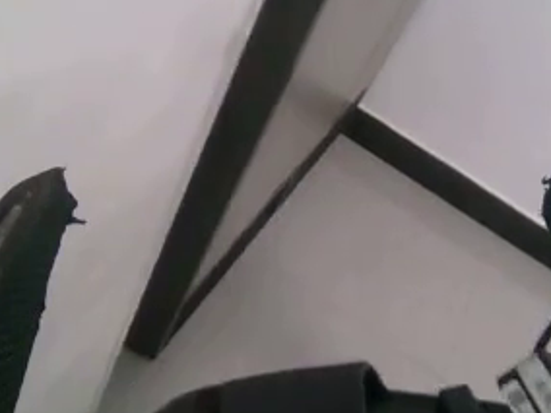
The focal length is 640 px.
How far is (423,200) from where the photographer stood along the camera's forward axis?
1.305m

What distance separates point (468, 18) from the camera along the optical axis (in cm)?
105.8

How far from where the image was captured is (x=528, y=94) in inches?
41.91

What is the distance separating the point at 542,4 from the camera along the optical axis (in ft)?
3.257

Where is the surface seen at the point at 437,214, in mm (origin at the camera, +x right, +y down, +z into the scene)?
(321, 15, 1292)

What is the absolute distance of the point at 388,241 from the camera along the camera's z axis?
118.8 centimetres

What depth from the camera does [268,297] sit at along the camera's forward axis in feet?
3.212

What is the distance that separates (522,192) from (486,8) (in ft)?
1.134

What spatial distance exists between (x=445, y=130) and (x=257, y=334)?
531 mm

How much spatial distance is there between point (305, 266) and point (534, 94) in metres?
0.472

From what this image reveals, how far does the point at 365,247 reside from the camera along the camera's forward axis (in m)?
1.150

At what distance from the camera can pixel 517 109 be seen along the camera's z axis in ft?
3.579

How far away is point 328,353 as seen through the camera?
954 millimetres

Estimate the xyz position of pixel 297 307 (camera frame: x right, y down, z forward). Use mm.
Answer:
(31, 157, 995)

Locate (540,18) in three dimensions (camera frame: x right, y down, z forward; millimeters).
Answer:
(409, -293, 1004)
